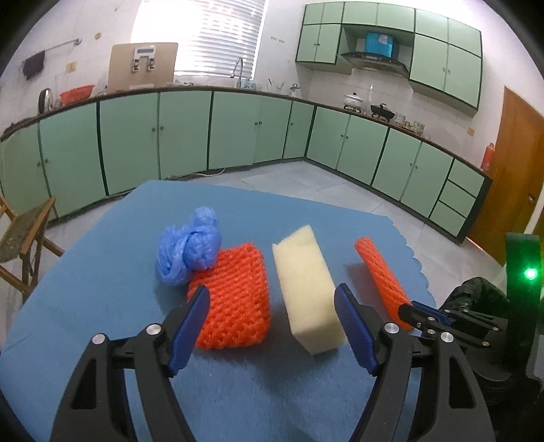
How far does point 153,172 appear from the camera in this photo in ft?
4.277

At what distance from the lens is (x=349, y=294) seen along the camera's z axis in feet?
0.330

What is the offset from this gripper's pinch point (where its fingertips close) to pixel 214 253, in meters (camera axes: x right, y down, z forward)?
(-0.052, -0.015, 0.055)

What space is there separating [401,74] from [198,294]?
8.991ft

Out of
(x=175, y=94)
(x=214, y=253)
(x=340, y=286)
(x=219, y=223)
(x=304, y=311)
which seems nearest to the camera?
(x=340, y=286)

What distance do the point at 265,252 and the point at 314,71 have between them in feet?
10.248

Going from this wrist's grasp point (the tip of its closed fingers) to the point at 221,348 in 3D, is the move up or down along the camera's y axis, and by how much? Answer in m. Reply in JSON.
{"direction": "down", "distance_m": 0.069}

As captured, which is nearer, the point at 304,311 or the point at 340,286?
the point at 340,286

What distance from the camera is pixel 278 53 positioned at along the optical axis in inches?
72.21

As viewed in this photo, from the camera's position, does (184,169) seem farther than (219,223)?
Yes

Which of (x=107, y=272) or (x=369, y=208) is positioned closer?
(x=107, y=272)

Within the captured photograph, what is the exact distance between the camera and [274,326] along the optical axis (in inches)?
7.48

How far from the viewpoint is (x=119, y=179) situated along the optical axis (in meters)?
1.128

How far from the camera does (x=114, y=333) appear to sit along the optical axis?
0.141 metres

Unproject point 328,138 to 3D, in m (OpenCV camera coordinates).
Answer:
(0.643, -1.050, 2.129)

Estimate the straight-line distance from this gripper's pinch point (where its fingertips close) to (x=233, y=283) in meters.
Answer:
0.060

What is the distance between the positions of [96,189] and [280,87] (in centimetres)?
227.2

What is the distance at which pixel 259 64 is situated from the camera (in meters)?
1.798

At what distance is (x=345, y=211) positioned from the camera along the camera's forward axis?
0.410 m

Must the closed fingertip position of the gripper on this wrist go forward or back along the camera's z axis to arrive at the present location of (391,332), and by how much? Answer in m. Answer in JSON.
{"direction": "back", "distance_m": 0.064}

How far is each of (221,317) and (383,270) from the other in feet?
0.602

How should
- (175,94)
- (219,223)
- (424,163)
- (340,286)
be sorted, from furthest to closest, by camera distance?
(424,163), (175,94), (219,223), (340,286)

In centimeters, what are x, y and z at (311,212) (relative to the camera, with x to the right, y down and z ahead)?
(7.4, -3.5, 38.3)

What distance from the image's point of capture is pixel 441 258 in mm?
1210

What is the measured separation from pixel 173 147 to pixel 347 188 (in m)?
1.608

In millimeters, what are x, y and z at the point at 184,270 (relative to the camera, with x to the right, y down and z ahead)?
(-77, 35, 171)

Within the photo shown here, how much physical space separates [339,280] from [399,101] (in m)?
2.558
